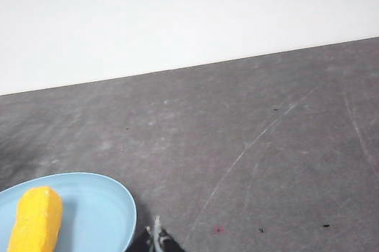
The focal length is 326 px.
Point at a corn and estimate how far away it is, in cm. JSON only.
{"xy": [32, 241], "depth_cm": 27.1}
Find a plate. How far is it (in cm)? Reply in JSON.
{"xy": [99, 210], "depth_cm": 34.5}
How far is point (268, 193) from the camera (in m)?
0.324
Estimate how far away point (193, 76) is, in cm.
66.7
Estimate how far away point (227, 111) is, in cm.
49.8
